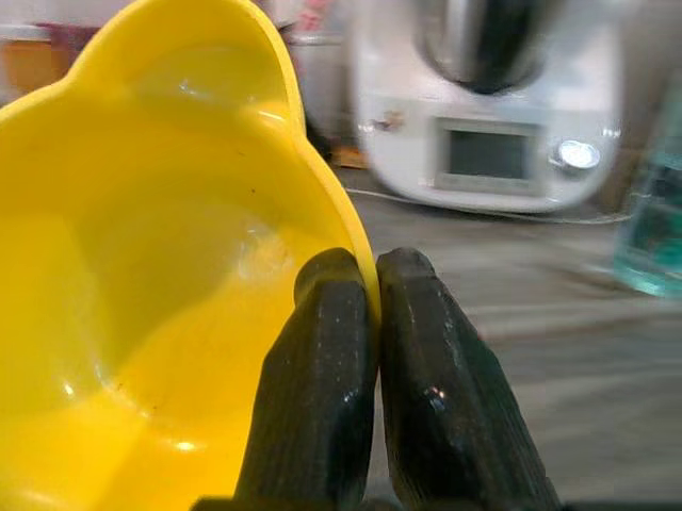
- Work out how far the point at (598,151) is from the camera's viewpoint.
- 0.47 m.
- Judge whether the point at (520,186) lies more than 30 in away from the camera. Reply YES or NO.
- NO.
